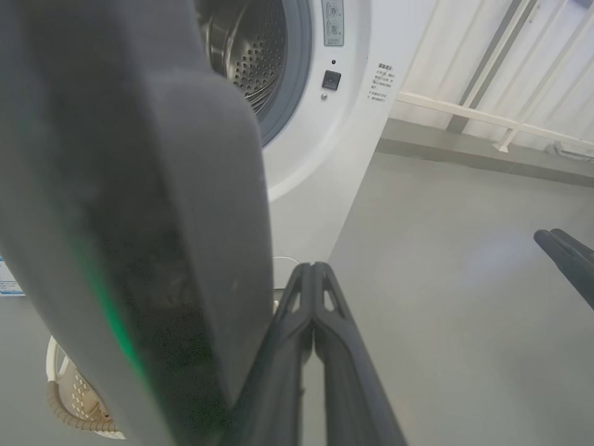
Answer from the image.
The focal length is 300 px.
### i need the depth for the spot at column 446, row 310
758mm

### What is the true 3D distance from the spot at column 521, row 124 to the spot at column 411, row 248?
1109mm

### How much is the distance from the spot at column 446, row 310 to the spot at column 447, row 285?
87mm

